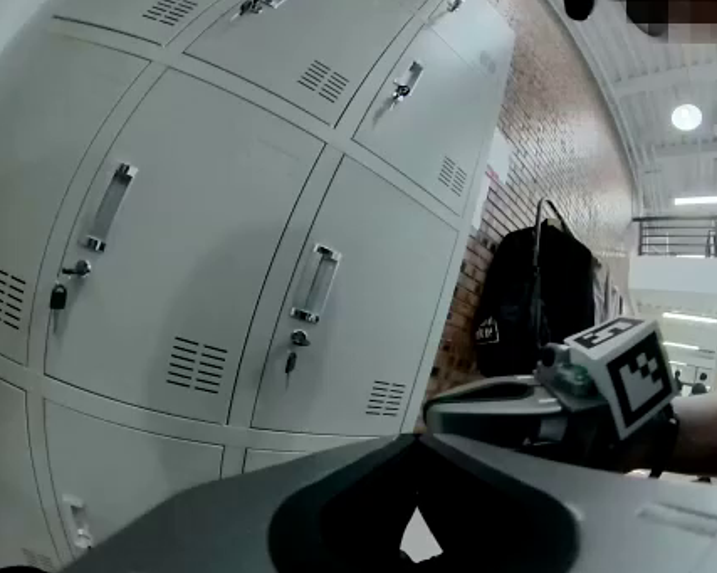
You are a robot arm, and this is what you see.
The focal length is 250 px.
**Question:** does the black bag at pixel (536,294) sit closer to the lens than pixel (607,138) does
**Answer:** yep

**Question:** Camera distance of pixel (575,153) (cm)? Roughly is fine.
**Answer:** approx. 178 cm

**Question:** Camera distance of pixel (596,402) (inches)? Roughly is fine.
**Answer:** approx. 4 in

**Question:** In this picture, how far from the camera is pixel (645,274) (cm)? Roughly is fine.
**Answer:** approx. 259 cm

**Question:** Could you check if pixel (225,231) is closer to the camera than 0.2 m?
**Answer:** nope

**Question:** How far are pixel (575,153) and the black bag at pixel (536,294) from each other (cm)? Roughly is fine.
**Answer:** approx. 208 cm

